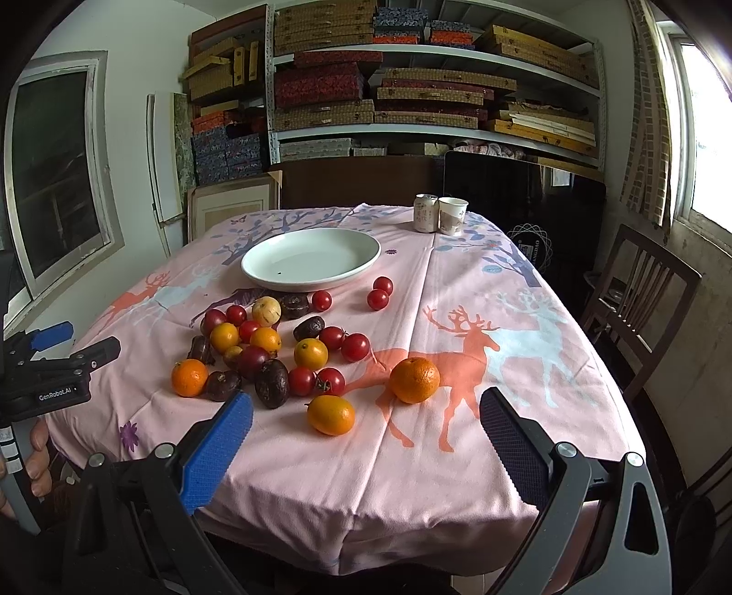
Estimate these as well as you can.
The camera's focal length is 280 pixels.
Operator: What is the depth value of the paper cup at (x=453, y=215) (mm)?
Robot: around 626 mm
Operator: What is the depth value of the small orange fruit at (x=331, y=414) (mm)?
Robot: around 221 mm
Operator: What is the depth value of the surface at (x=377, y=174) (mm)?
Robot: around 1327 mm
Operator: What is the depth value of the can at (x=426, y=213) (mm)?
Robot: around 650 mm
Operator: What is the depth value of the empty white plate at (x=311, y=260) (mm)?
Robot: around 536 mm
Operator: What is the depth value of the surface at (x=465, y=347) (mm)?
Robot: around 327 mm
